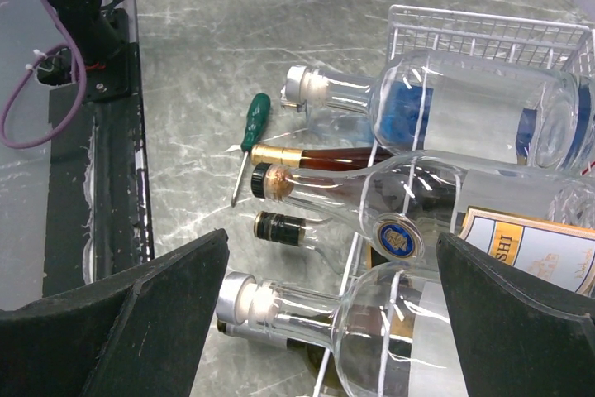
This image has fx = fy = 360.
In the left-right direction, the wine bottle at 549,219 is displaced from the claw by 0.129 m to the right.
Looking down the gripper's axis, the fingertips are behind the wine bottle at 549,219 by 0.046 m.
